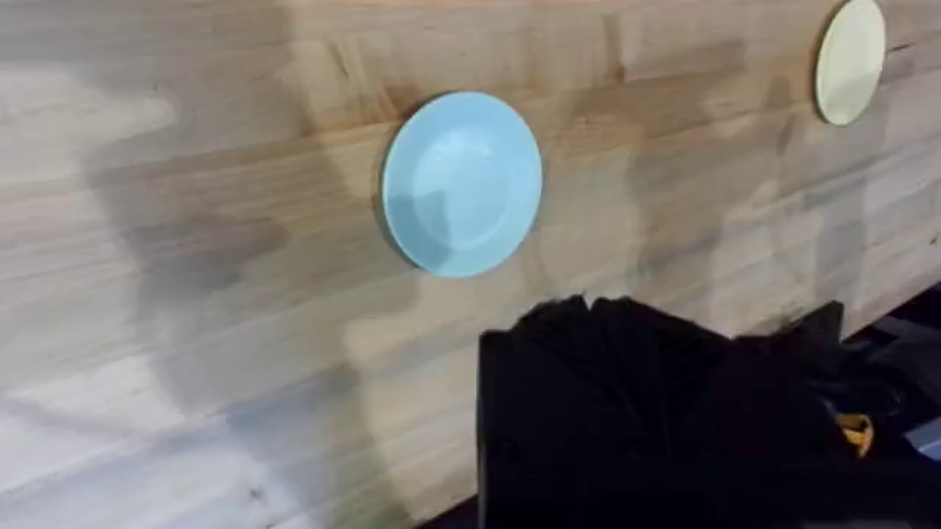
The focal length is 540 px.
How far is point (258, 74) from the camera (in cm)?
26.9
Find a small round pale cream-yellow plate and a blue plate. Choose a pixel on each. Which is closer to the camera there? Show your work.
Small round pale cream-yellow plate: pixel (850, 58), depth ≈ 51.7 cm
Blue plate: pixel (462, 175), depth ≈ 33.7 cm
Depths: 33.7 < 51.7
Answer: blue plate
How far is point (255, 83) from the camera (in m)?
0.269
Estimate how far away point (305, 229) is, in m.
0.300
